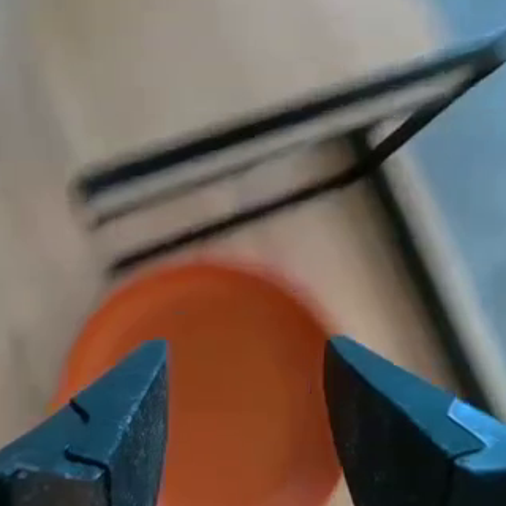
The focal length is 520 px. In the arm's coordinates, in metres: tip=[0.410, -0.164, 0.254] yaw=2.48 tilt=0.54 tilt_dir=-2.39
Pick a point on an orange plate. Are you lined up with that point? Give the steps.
Orange plate: pixel (207, 400)
Going straight down, the gripper lands at: (182, 361)
Gap right in the image ≈ 0.018 m
Gap up in the image ≈ -0.026 m
Image right, in the arm's axes = (cos(yaw), sin(yaw)) = (cos(2.48), sin(2.48)) = (-0.789, 0.614)
Image up, in the arm's axes = (-sin(yaw), cos(yaw)) = (-0.614, -0.789)
Move = gap right × image right + gap up × image up = 0.018 × (-0.789, 0.614) + (-0.026) × (-0.614, -0.789) = (0.002, 0.032) m
New position = tip + move = (0.410, -0.164) + (0.002, 0.032) = (0.412, -0.132) m
Distance to move = √(0.002² + 0.032²) = 0.032 m
Lined up (within 0.02 m)? 0.032 ≥ 0.02, so no
